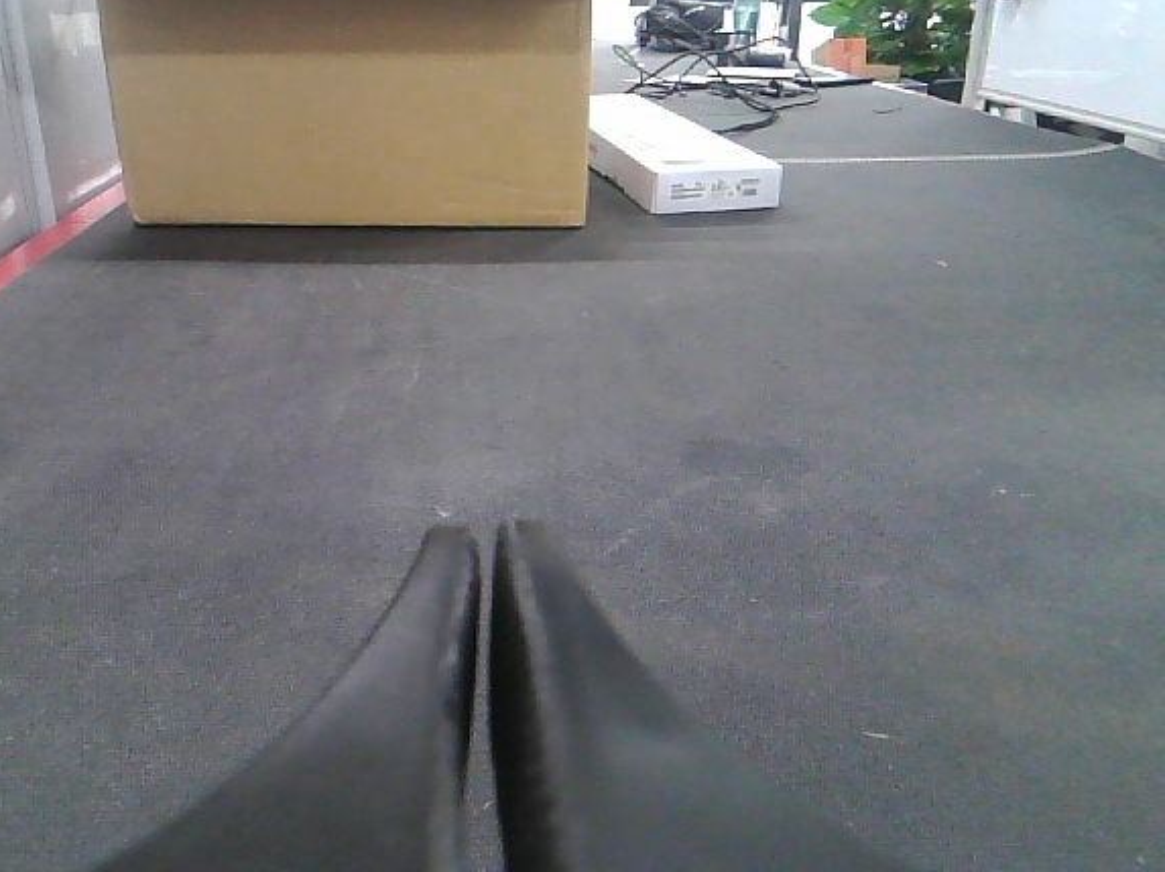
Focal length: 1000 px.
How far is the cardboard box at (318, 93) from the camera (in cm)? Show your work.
Real size: about 44.4 cm
Opposite edges: (112, 93), (586, 93)
Size in the image = 586 - 112 = 474 px
Depth = focal length * real size / size in the image = 1000 * 44.4 / 474 = 93.7 cm
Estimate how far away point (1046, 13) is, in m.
1.582
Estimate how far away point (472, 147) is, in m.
0.970
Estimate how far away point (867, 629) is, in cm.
40.4
